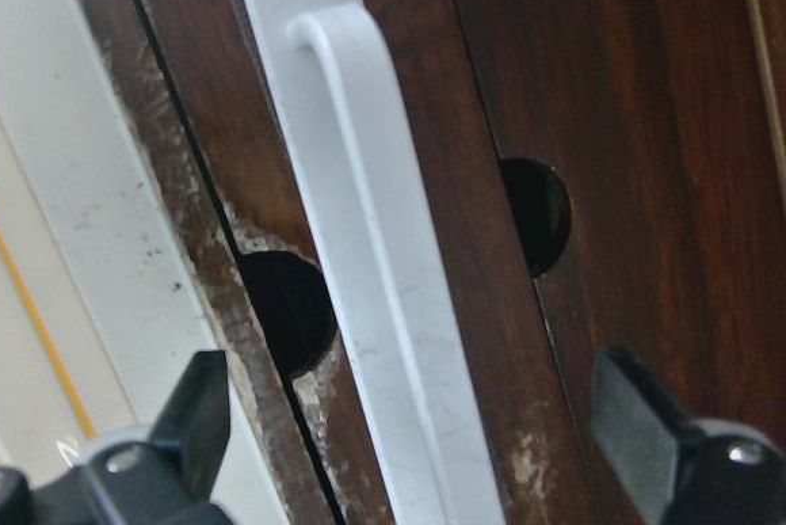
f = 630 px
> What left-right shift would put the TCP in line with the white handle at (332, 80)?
Left by 2 cm.
